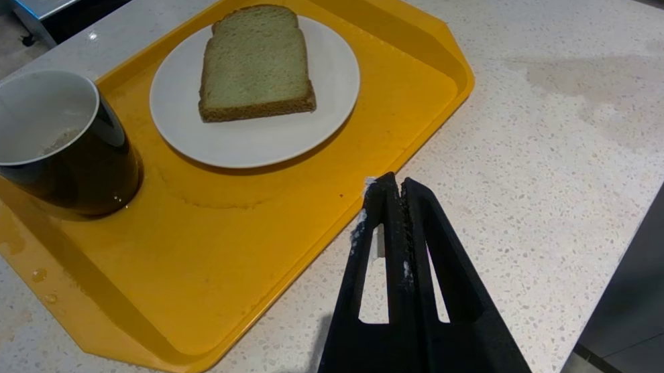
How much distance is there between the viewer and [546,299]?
324 mm

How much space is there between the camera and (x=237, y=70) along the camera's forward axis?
43.4 centimetres

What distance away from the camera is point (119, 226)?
380mm

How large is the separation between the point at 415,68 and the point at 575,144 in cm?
17.6

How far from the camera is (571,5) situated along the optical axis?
0.509m

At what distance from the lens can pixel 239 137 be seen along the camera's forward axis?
0.413m

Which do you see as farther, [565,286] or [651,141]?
[651,141]

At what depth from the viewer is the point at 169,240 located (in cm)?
37.0

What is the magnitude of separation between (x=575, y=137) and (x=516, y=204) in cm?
10.1

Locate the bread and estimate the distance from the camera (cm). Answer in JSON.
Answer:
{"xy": [256, 63], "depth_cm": 43.8}

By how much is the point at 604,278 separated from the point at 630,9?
0.353 m

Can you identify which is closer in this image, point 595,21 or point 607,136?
point 607,136

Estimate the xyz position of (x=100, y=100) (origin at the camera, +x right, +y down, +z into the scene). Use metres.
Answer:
(-0.167, -0.061, 0.329)

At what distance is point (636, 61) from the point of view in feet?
1.492

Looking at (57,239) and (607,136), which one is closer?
(57,239)

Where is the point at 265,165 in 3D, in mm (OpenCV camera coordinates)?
(-60, -19, 406)

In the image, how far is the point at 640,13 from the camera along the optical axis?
49.5cm

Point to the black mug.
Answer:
(49, 142)

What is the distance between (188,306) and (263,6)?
0.315 meters
